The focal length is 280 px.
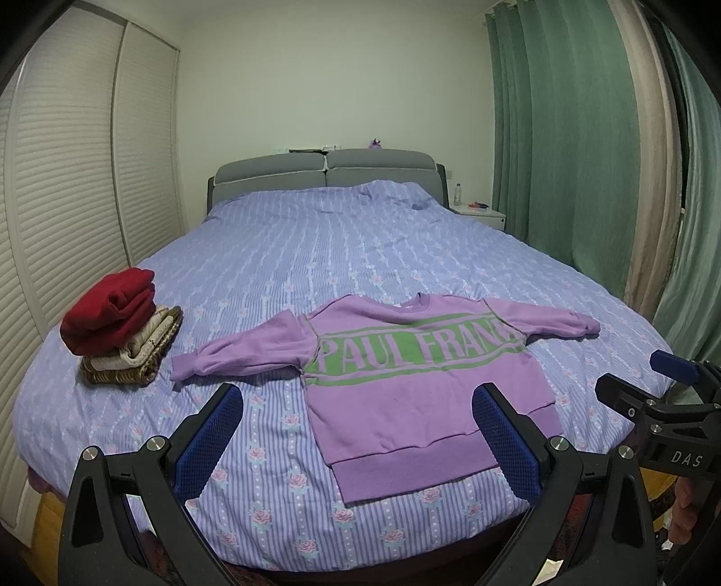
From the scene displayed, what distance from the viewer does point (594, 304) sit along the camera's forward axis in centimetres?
47.7

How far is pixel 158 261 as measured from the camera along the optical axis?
81.5 centimetres

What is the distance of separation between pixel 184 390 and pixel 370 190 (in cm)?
147.9

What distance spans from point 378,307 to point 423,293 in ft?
0.375

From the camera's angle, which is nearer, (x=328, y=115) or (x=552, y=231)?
(x=552, y=231)

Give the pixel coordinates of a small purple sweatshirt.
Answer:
(406, 388)

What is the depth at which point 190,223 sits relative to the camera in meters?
1.959

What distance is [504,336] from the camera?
1.383 ft

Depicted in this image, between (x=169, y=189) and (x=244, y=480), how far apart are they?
2.169m

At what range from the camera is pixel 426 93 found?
5.639 feet

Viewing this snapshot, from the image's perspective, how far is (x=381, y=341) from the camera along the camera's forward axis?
1.429 ft

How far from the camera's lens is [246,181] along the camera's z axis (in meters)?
1.702

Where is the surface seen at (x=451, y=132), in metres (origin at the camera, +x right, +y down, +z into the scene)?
(0.779, -1.445, 1.889)

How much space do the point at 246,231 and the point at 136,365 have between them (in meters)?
0.872

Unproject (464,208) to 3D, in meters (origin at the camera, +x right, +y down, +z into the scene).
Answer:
(0.895, -0.813, 2.109)

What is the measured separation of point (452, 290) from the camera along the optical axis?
57.1 cm

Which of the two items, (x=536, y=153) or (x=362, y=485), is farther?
(x=536, y=153)

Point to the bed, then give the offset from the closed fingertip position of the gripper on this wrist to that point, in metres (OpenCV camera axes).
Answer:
(316,253), offset (-0.119, -0.186, 0.653)

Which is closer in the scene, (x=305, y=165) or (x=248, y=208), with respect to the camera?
(x=248, y=208)
